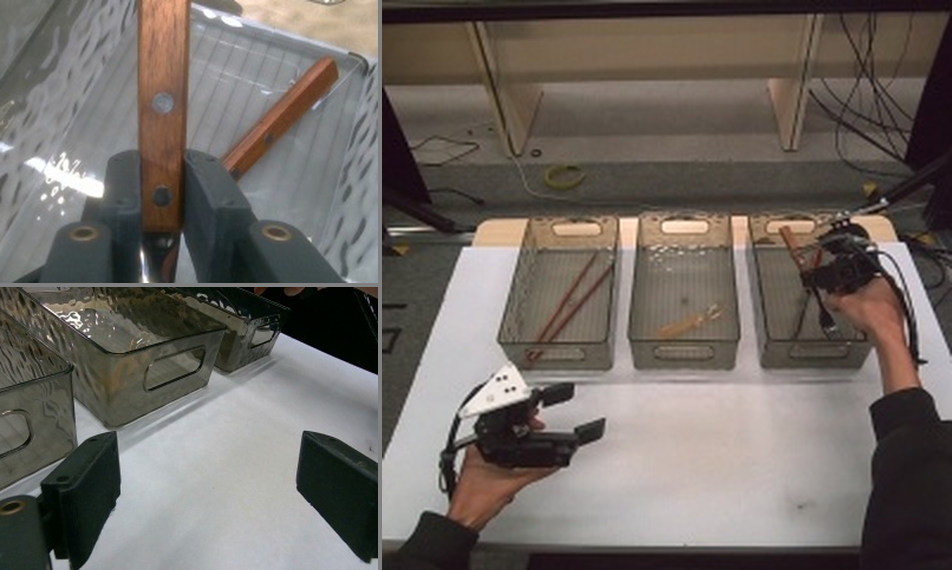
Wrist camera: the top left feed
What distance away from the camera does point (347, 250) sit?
15.6 cm

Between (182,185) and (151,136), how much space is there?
0.01m

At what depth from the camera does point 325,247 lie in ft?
0.58

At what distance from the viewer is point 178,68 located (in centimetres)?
8.3

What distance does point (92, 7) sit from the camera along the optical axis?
0.560ft

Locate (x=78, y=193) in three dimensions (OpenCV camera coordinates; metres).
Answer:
(-0.061, 0.029, 0.181)

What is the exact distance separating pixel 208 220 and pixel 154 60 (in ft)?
0.13

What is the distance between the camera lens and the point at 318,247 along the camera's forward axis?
18.3 centimetres

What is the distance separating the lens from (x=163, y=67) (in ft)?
0.27

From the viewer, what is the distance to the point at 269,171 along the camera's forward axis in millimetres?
197

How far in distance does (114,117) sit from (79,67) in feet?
0.12

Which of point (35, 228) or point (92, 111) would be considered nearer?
point (35, 228)

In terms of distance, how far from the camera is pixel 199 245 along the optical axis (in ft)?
0.26

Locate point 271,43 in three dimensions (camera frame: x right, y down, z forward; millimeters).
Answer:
(50, -62, 232)

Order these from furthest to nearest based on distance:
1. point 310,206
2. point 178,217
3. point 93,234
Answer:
1. point 310,206
2. point 178,217
3. point 93,234

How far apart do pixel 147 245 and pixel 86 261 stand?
3.1cm

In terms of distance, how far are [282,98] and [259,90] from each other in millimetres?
17

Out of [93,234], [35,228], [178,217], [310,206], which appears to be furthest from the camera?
[310,206]

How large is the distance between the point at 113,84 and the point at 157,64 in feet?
0.44

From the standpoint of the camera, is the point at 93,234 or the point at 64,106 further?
the point at 64,106

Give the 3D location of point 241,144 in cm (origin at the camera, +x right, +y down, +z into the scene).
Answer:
(2.7, 0.2, 19.3)

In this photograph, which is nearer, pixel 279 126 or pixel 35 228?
pixel 35 228

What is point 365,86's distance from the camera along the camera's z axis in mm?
217
